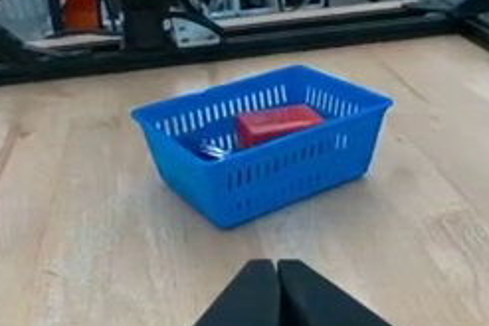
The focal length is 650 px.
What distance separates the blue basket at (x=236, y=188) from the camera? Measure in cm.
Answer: 40.0 centimetres
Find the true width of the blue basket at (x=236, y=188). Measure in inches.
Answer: 6.1 inches
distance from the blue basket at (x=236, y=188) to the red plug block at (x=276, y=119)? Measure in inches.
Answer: 3.0 inches
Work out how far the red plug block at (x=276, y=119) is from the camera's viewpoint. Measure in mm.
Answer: 453 millimetres
